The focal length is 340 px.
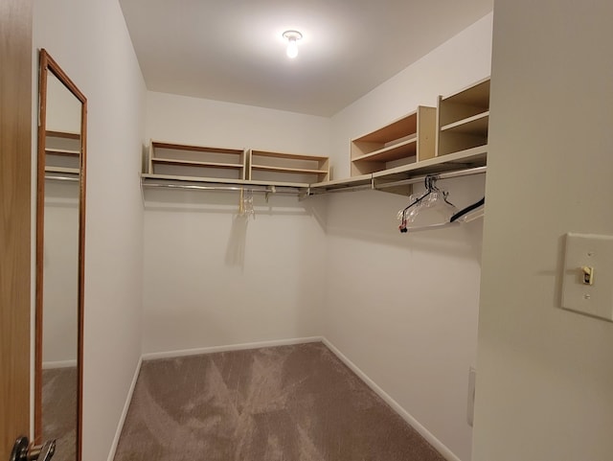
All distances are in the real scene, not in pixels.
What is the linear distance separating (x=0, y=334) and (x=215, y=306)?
118 inches

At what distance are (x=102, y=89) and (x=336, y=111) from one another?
246cm

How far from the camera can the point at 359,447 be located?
2113 millimetres

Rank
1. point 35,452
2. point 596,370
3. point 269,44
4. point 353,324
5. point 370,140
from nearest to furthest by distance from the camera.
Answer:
point 596,370
point 35,452
point 269,44
point 370,140
point 353,324

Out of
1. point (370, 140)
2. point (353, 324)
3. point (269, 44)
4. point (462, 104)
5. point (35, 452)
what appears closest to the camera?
point (35, 452)

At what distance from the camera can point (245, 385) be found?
9.19ft

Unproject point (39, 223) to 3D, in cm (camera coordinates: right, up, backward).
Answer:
(-73, 2, -92)

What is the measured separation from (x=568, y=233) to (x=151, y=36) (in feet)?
8.23

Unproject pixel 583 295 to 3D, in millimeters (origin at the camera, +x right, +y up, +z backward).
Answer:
(417, -98, -504)

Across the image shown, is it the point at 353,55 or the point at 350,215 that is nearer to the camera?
the point at 353,55

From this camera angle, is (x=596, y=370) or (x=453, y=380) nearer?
(x=596, y=370)

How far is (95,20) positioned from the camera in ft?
4.68

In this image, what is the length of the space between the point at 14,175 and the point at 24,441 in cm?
51

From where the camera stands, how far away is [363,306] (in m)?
3.03

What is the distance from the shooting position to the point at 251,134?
11.5 feet

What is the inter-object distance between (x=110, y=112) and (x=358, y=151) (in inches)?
68.8

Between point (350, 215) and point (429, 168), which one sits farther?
point (350, 215)

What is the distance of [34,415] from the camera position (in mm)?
900

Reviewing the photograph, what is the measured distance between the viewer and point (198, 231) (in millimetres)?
3344

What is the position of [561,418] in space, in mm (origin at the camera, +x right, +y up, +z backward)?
(402, -296, -529)

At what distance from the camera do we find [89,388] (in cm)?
146

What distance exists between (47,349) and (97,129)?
972 mm

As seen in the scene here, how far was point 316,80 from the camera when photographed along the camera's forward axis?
277 cm
